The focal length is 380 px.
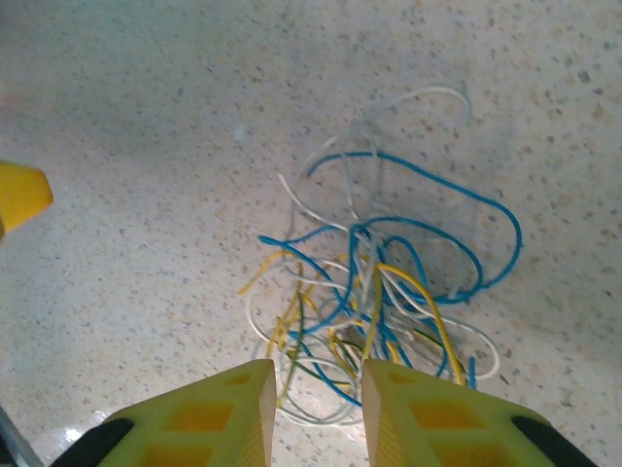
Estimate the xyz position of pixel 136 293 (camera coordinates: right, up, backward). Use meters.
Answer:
(-0.117, -0.037, -0.253)

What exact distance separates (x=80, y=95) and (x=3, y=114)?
0.436 ft

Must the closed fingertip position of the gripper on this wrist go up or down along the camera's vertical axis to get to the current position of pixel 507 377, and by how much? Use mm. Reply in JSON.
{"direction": "down", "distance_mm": 20}

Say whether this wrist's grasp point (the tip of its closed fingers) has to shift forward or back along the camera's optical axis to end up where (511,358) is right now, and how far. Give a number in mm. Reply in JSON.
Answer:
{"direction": "forward", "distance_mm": 52}

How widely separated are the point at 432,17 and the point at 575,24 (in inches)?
2.24

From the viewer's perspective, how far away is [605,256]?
134mm

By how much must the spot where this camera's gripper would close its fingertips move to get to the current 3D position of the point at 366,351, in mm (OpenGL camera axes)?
(22, -14, -70)

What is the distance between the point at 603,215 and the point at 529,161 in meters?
0.032

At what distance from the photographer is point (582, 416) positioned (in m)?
0.133

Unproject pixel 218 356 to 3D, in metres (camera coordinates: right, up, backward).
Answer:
(-0.053, -0.067, -0.215)

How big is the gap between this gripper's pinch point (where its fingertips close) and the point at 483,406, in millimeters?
39

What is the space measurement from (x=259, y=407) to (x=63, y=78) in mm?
367

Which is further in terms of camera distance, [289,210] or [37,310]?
[37,310]

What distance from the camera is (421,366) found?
0.526ft

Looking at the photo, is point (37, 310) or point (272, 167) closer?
point (272, 167)

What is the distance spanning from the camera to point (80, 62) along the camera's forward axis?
31.5 cm

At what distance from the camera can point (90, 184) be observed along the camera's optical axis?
0.954ft

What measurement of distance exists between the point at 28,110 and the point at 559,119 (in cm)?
41.9

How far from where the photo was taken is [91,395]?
0.266m

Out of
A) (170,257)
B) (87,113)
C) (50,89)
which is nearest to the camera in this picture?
(170,257)

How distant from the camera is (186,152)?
0.243 meters

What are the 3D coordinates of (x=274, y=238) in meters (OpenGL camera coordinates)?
(-0.020, -0.001, -0.203)

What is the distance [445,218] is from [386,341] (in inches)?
2.30

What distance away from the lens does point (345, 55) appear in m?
0.193

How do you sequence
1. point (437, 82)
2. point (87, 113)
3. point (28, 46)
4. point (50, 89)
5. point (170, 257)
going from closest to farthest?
point (437, 82), point (170, 257), point (87, 113), point (50, 89), point (28, 46)

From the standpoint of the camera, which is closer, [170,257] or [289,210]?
[289,210]

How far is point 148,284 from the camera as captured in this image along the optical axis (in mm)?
249
